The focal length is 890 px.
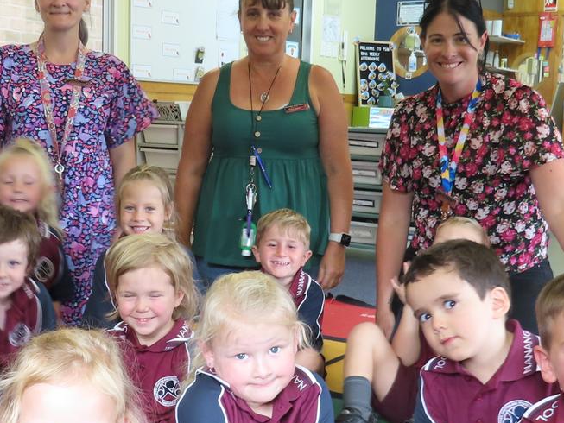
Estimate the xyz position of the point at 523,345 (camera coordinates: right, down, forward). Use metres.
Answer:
(0.46, 0.26, 1.78)

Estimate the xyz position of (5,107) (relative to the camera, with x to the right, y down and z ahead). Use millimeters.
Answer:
(-844, -321, 2666)

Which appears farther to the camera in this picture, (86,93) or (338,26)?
(338,26)

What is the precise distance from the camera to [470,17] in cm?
240

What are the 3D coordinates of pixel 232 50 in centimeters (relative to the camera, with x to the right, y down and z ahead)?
(-44, -143, 797)

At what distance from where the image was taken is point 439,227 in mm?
2426

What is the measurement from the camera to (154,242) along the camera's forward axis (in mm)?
2138

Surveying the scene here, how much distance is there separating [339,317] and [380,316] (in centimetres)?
164

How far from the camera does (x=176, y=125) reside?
6167 mm

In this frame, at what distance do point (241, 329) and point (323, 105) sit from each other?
49.2 inches

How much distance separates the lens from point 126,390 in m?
1.46

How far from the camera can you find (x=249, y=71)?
2.78 m

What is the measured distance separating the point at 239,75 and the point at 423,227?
74cm

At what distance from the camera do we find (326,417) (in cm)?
166

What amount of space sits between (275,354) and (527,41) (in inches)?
331

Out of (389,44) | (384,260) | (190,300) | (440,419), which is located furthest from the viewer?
(389,44)

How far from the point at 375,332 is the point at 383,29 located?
7652mm

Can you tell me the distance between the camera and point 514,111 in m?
2.46

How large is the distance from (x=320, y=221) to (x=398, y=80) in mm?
6621

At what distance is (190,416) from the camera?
1594 millimetres

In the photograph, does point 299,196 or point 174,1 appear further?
point 174,1

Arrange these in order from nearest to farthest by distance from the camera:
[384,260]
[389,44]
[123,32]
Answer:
1. [384,260]
2. [123,32]
3. [389,44]

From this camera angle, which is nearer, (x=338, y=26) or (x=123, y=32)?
(x=123, y=32)
